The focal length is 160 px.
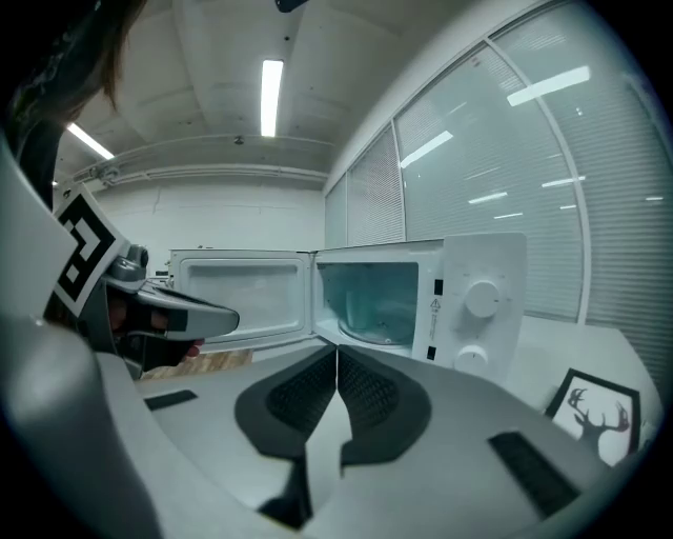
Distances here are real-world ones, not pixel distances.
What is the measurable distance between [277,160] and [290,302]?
335.9 cm

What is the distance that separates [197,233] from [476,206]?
3993 mm

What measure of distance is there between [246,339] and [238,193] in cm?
344.9

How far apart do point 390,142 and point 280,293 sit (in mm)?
1660

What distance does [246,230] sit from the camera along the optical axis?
2.830 metres

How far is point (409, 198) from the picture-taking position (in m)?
1.111

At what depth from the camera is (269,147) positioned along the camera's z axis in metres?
2.604

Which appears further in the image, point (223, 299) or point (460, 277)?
point (223, 299)

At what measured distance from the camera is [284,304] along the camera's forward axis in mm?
403

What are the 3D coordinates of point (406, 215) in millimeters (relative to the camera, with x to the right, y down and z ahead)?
(547, -411, 1155)

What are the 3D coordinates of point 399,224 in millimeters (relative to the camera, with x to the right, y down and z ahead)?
(516, -355, 1242)

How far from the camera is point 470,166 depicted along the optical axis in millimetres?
639

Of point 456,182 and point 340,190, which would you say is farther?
point 340,190

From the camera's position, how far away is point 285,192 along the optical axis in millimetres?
3052

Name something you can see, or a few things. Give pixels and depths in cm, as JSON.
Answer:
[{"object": "cup", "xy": [358, 308], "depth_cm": 37.7}]

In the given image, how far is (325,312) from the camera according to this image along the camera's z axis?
463mm

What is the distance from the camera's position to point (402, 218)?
1.204 m

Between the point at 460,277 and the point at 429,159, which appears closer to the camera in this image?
the point at 460,277
